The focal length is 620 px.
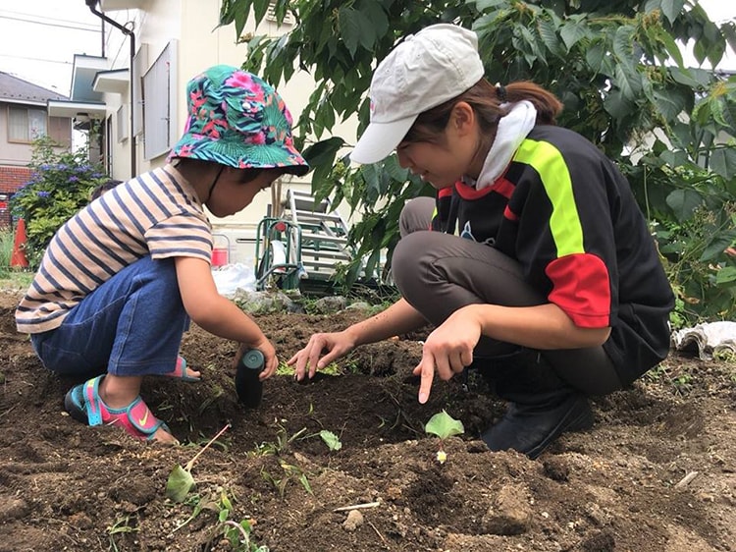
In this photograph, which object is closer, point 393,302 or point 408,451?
point 408,451

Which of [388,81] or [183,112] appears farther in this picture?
[183,112]

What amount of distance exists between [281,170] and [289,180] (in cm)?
511

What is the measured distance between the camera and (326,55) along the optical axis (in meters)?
2.20

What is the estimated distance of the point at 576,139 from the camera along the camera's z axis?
1.43 meters

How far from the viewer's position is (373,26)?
1905mm

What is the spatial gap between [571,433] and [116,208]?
1.29 metres

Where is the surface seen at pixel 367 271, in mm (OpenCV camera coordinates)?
(-2, -19, 2717)

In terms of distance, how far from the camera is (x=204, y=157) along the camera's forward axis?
1550mm

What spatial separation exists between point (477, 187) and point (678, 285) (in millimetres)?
1383

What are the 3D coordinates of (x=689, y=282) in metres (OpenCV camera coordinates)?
(1.36, 0.03, 2.63)

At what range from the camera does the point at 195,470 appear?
3.83 feet

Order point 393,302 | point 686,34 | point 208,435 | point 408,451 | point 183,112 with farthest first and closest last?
1. point 183,112
2. point 393,302
3. point 686,34
4. point 208,435
5. point 408,451

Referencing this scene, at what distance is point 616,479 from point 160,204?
1.21m

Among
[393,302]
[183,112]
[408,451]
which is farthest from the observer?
[183,112]

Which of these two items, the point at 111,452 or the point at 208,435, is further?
the point at 208,435

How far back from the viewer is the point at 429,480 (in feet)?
3.74

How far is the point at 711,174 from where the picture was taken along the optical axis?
2.28 meters

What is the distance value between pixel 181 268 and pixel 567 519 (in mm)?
990

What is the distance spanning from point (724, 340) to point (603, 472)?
1333mm

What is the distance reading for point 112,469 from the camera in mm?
1161

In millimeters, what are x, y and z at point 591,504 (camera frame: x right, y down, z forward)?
(401, 409, 1113)

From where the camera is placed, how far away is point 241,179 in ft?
5.38
